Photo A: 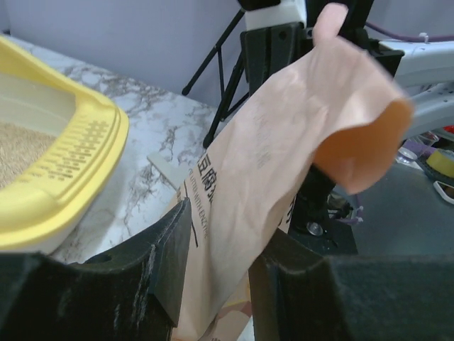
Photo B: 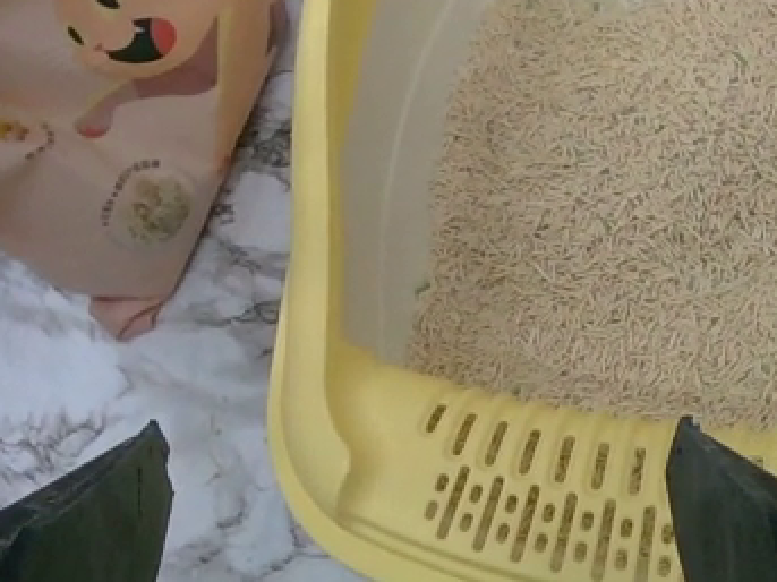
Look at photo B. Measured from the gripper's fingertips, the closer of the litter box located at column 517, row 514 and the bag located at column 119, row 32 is the litter box.
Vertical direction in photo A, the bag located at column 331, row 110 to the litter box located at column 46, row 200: down.
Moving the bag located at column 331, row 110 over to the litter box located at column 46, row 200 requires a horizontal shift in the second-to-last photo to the left.
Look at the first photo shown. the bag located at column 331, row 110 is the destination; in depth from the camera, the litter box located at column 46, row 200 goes closer
